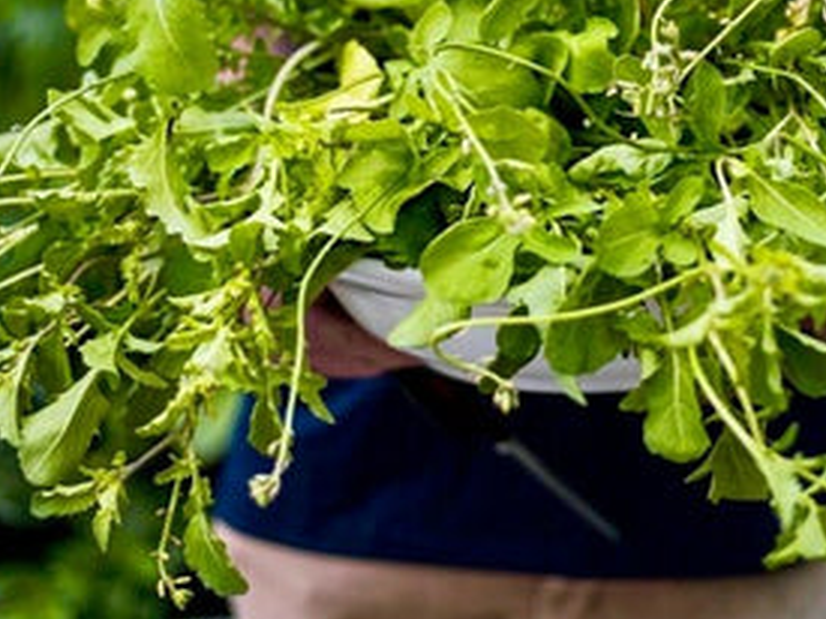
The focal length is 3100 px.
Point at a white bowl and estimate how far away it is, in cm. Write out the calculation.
Position in the image: (473, 344)
Edge pixels: (331, 283), (626, 392)
Apparent size = sqrt((626 - 331)^2 + (392 - 283)^2) = 314 px
Physical size ≈ 14.1 cm
Distance = focal length * physical size / apparent size = 3100 * 14.1 / 314 = 139.2 cm
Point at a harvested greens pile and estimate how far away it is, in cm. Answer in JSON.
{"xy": [554, 184], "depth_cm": 129.1}
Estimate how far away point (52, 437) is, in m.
1.30
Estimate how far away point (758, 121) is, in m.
1.34
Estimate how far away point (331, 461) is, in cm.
173.4
